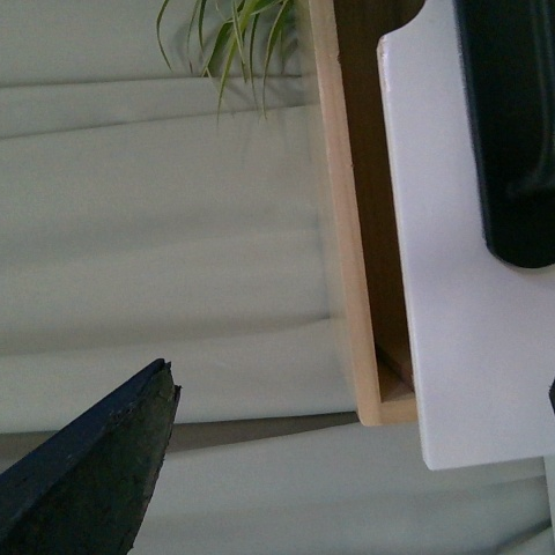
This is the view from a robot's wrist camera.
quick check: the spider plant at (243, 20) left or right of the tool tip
Left.
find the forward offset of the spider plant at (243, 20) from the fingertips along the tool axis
41.7 centimeters.
